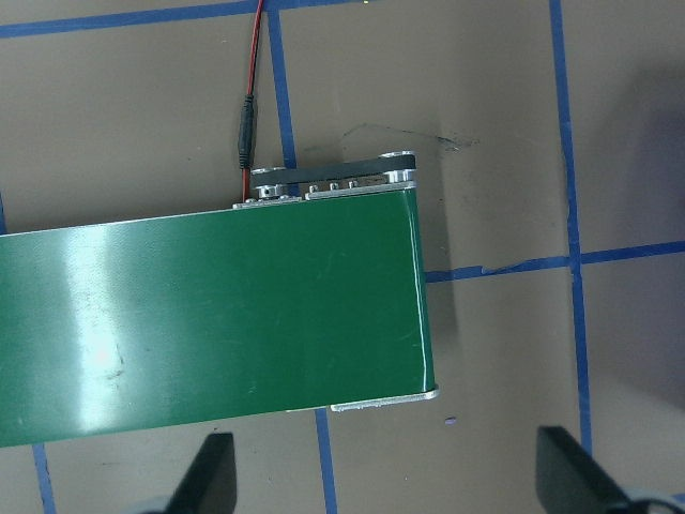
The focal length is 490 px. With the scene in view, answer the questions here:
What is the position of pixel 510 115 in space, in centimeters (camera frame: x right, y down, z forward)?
(13.8, -11.9, 42.4)

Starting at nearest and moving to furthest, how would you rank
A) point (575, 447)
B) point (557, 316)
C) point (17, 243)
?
1. point (575, 447)
2. point (17, 243)
3. point (557, 316)

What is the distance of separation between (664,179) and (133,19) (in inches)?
18.57

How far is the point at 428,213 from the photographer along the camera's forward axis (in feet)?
1.402

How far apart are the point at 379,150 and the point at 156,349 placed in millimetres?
236

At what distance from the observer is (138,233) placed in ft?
1.153

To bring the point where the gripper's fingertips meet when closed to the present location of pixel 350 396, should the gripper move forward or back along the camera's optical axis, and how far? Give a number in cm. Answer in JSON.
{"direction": "forward", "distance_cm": 20.8}

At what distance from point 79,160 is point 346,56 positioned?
236 mm

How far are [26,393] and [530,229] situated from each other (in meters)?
0.417

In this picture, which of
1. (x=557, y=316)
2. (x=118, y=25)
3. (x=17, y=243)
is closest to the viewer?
(x=17, y=243)

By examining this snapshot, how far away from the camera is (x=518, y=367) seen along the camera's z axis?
1.458 ft

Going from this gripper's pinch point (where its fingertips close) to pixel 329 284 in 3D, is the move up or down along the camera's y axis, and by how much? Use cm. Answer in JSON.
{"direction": "up", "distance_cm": 3.8}

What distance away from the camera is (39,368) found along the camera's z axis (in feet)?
1.161

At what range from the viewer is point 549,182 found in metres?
0.431

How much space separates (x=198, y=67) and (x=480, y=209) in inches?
10.39

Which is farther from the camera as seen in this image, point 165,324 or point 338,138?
point 338,138

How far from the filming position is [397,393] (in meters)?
0.370

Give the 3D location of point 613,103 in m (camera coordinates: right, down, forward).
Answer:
(0.230, -0.131, 0.428)

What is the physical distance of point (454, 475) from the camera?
1.474ft

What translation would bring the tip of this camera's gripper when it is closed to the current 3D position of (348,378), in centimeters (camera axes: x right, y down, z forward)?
(-1.1, 3.2, 20.7)

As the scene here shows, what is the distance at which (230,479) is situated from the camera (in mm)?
140

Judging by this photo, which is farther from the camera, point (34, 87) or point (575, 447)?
point (34, 87)

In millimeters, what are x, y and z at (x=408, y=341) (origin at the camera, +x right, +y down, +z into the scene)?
(44, 65, 369)

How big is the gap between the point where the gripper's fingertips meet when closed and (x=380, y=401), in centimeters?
21.6

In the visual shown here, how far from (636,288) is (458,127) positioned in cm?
21.7

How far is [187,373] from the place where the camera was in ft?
1.183

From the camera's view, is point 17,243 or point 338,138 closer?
point 17,243
